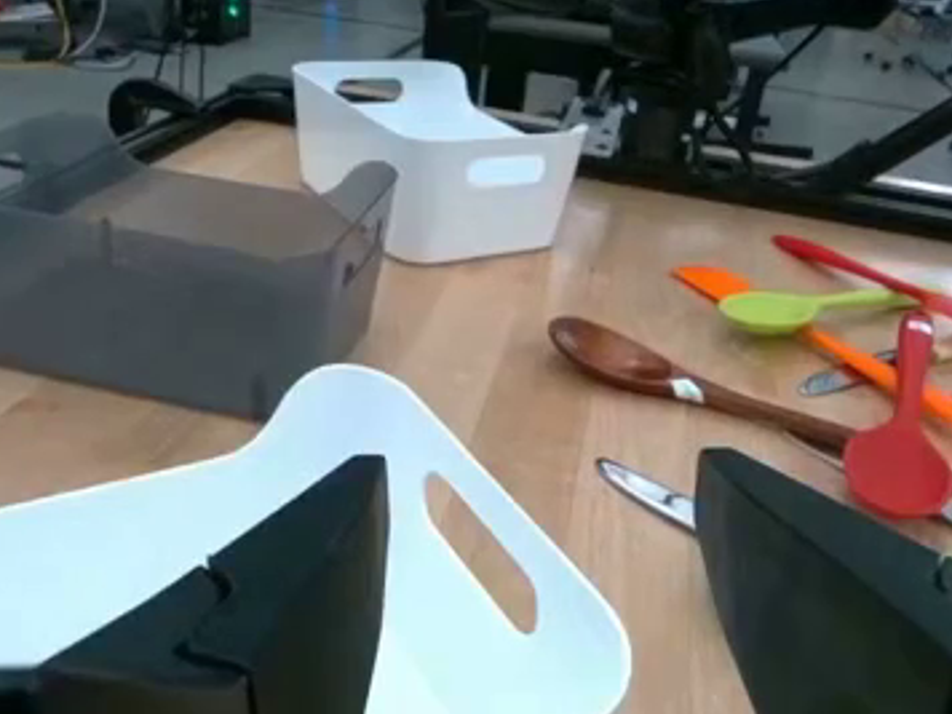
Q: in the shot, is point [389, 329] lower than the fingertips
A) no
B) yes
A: A
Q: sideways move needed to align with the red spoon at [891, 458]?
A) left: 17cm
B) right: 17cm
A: B
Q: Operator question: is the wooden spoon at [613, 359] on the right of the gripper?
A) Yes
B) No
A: A
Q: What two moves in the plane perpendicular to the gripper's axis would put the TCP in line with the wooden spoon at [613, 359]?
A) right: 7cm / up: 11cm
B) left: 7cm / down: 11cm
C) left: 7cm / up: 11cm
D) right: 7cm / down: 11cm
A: D
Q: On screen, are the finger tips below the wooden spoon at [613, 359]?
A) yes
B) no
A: A
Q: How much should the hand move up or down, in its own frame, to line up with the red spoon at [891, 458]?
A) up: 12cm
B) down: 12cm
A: B
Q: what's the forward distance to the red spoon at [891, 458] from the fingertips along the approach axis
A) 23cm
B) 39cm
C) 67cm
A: A
